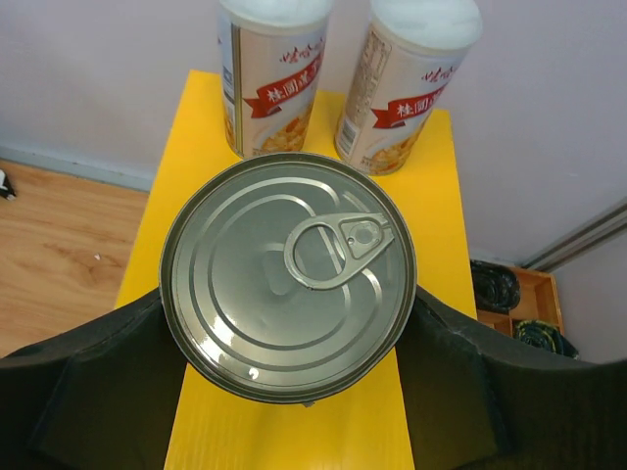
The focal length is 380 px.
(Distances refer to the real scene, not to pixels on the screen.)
The distance from the spot at (344,269) to the spot at (217,242) is 3.8 centimetres.
In this photo, of the spot at (236,150) and the spot at (168,290), the more distant one is the spot at (236,150).
The direct distance between the spot at (63,270) and the spot at (236,150) works out to 45.4 centimetres.
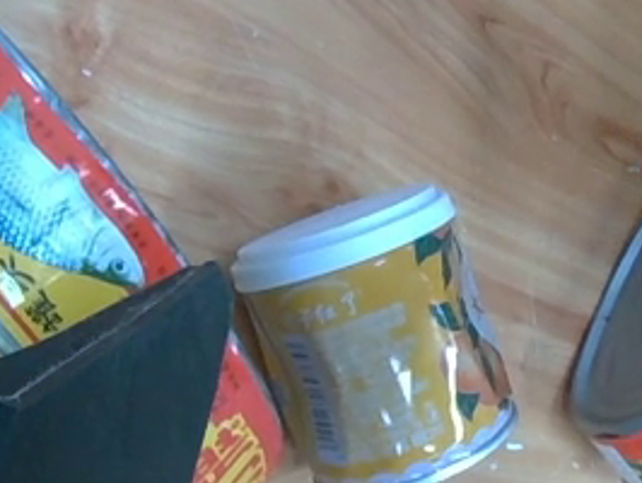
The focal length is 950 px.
The distance from the spot at (249,259) to the spot at (191,6) is 8.8 centimetres.
The direct distance between the spot at (104,44) and the spot at (68,317) works out to 11.4 centimetres.
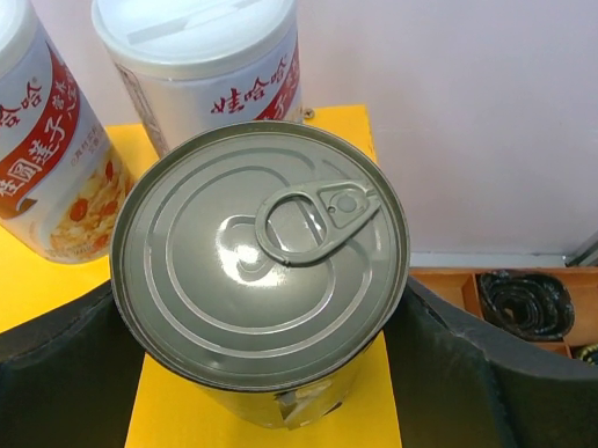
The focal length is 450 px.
The distance from the spot at (130,114) to the spot at (576,236) is 53.1 centimetres.
The direct distance between the spot at (14,251) and the spot at (148,58) works out to 16.2 centimetres.
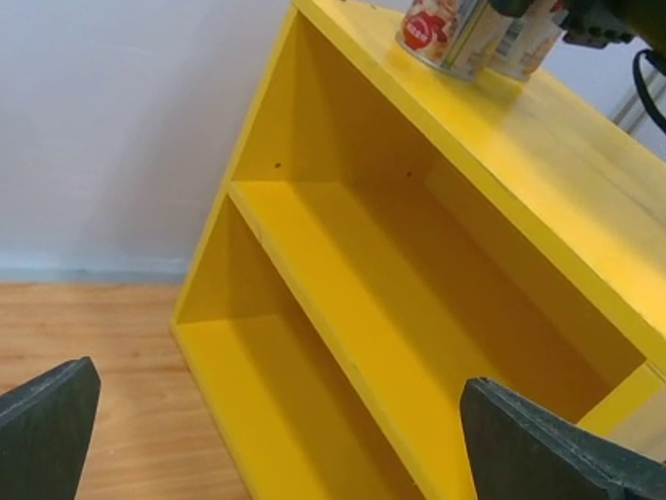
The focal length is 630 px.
The distance from the spot at (474,71) to the spot at (579,441) is 37.6 centimetres.
The direct distance between the spot at (20,273) and the spot at (8,310) works out to 5.9 centimetres.
